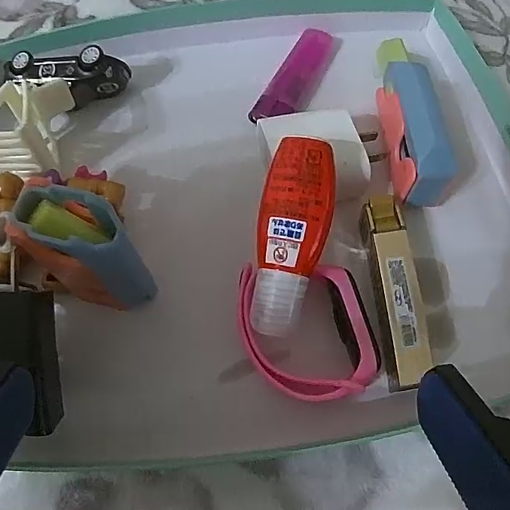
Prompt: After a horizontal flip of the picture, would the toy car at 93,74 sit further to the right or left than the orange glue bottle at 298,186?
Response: Right.

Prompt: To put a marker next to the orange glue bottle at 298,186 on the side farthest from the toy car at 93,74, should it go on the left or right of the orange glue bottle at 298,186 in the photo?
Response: Right.

